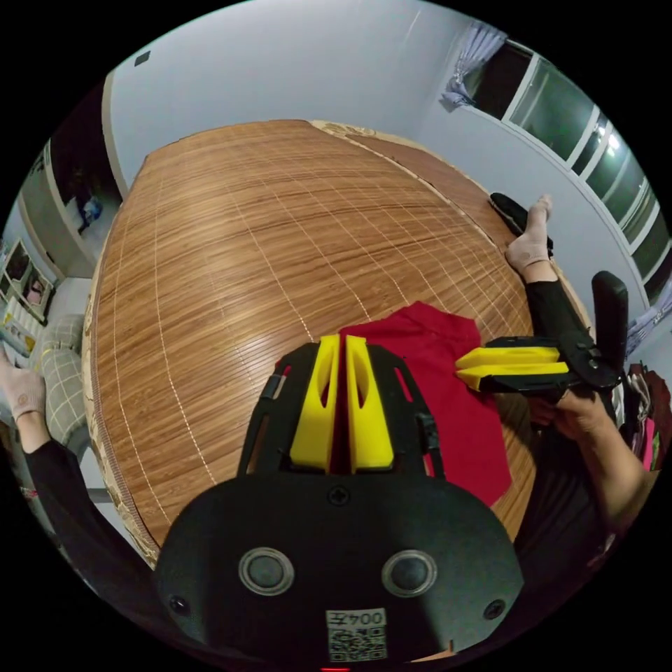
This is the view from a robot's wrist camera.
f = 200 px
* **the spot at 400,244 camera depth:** 41.2 cm
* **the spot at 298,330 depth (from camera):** 27.7 cm
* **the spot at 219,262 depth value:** 29.4 cm
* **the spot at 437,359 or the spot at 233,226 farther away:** The spot at 233,226
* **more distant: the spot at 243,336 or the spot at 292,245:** The spot at 292,245
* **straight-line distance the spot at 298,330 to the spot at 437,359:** 21.2 cm
